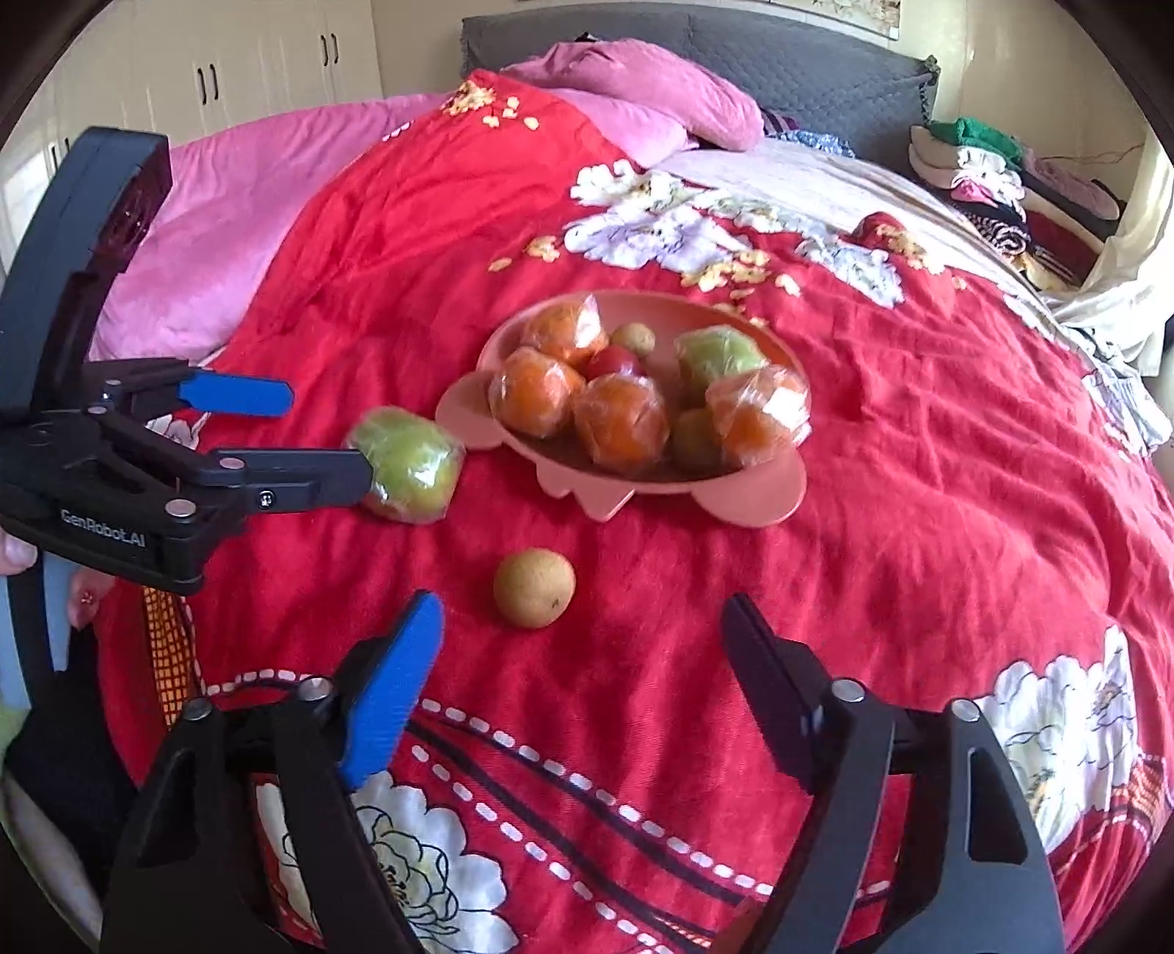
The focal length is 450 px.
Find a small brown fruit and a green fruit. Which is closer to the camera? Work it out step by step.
Small brown fruit: pixel (532, 581), depth ≈ 13.8 cm
Green fruit: pixel (413, 459), depth ≈ 16.0 cm
Compare the depths: 13.8 < 16.0
Closer: small brown fruit
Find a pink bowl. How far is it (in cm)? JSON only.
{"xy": [764, 494], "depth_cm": 15.6}
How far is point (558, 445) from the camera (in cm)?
18.4
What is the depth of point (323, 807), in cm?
4.3
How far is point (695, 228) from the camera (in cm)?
33.8
